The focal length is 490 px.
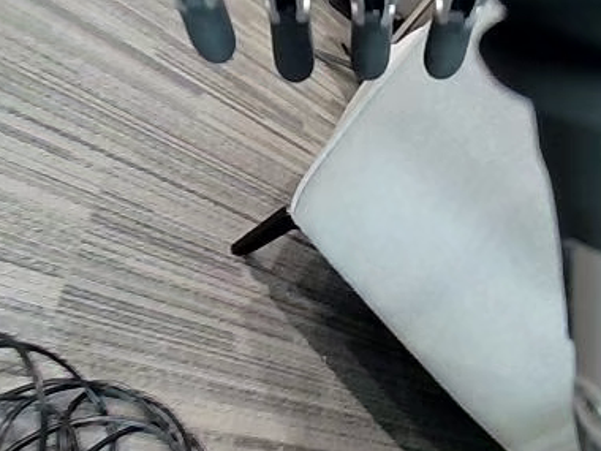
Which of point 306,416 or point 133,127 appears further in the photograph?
point 133,127

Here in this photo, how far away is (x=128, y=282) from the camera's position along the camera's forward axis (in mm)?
604

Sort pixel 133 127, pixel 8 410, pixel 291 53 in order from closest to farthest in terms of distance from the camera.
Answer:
pixel 291 53 → pixel 8 410 → pixel 133 127

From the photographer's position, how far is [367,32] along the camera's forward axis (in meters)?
0.154

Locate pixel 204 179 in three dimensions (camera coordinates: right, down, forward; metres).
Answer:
(-0.149, -0.070, 0.795)

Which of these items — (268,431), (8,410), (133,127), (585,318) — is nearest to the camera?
(585,318)

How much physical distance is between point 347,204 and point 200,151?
40.2 centimetres

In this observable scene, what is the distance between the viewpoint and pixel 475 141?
1.383ft

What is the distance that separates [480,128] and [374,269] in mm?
175

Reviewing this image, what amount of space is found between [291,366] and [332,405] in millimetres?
75

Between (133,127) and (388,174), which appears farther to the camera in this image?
(133,127)

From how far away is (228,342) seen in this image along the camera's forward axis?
619 mm

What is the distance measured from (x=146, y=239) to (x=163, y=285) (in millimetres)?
71

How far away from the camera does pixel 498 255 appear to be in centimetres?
43.5

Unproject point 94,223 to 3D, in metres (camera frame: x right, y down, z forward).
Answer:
(-0.252, 0.000, 0.631)

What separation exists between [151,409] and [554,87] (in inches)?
20.98

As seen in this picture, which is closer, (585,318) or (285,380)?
(585,318)

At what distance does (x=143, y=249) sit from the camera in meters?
0.648

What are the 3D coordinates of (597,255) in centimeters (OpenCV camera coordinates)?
(4.3, 0.4, 6.7)

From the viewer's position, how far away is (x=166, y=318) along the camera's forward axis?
1.963 feet

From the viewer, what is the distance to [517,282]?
17.03 inches

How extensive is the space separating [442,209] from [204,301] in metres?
0.338

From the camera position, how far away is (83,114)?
0.744m
